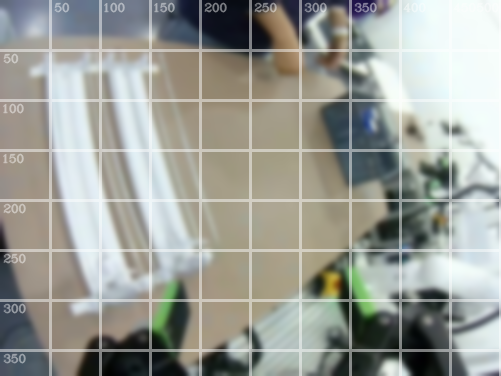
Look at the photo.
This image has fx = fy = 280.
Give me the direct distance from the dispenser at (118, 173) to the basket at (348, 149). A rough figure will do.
The vector from the dispenser at (118, 173) to the basket at (348, 149) has a length of 67 centimeters.

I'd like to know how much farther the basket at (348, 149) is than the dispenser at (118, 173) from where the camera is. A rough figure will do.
Depth-wise, the basket at (348, 149) exceeds the dispenser at (118, 173) by 43 centimeters.

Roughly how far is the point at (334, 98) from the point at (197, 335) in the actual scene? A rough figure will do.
From the point at (334, 98) to the point at (197, 335) it is 90 centimeters.

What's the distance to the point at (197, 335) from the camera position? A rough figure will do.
From the lens, the point at (197, 335) is about 42 centimeters away.

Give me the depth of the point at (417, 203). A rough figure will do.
The photo places the point at (417, 203) at a depth of 212 centimeters.

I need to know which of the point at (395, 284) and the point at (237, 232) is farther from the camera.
Between the point at (395, 284) and the point at (237, 232), the more distant from the lens is the point at (395, 284).

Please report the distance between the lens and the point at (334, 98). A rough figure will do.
Seen from the camera, the point at (334, 98) lies at a depth of 98 centimeters.

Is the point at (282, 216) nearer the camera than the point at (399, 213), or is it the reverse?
In the comparison between the point at (282, 216) and the point at (399, 213), the closer to the camera is the point at (282, 216).

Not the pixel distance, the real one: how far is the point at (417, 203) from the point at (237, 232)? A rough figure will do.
The point at (417, 203) and the point at (237, 232) sit about 214 centimeters from each other.

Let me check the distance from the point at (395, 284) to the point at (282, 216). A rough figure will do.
The estimated distance from the point at (282, 216) to the point at (395, 284) is 54 centimeters.

